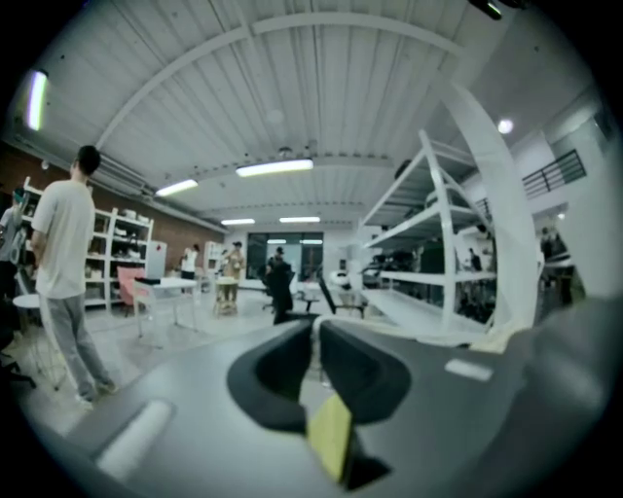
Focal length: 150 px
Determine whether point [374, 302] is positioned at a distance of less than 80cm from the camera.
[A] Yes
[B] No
B
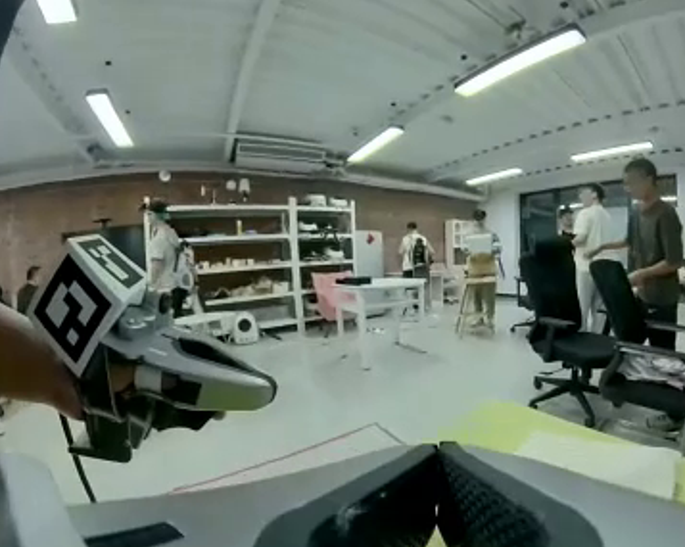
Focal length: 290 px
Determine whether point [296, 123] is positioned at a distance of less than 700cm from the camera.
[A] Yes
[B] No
A
